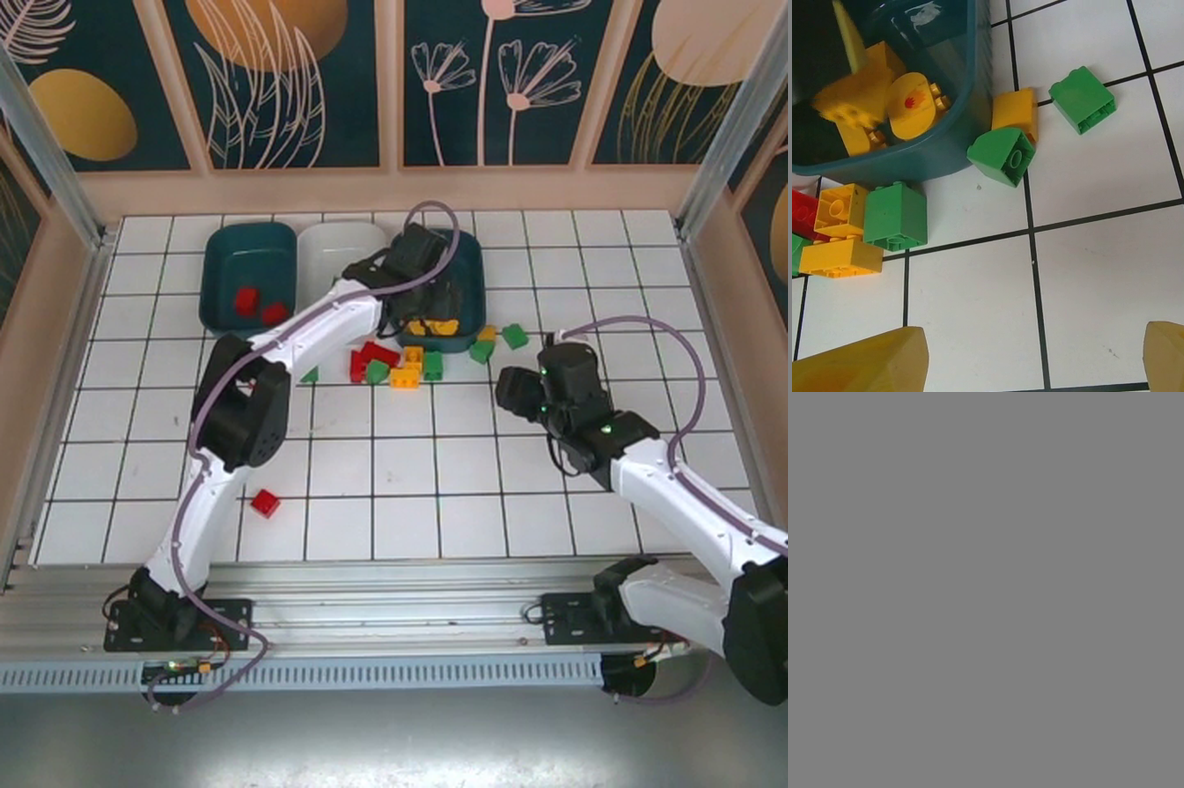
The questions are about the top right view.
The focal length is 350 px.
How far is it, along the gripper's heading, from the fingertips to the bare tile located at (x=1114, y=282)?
That'd be 10.2 centimeters.
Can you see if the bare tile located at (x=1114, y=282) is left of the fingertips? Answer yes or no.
no
